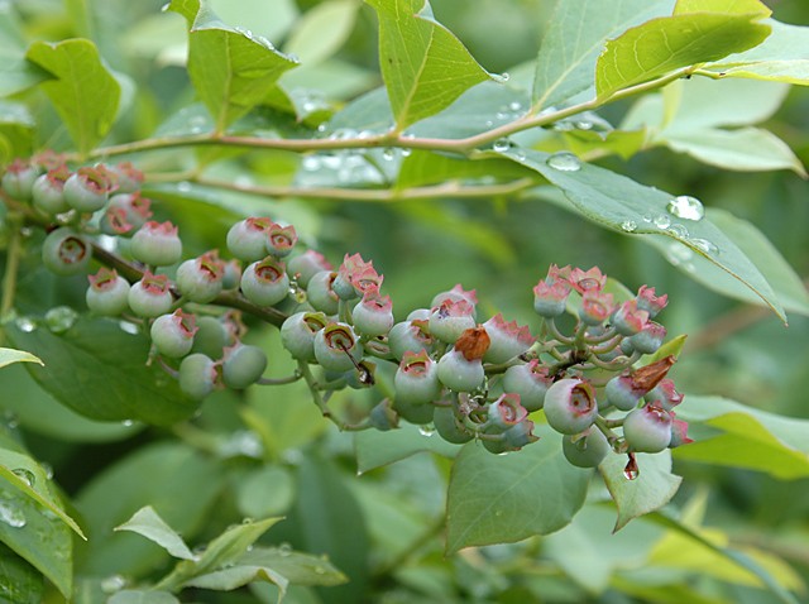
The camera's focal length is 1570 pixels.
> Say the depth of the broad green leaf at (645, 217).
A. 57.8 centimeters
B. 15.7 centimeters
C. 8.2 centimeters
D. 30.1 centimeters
D
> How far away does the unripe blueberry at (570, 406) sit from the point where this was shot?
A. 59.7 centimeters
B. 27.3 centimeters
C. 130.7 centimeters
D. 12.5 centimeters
B
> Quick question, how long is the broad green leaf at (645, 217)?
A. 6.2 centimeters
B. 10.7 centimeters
A
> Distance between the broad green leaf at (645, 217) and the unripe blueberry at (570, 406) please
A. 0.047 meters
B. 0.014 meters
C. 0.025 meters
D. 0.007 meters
A
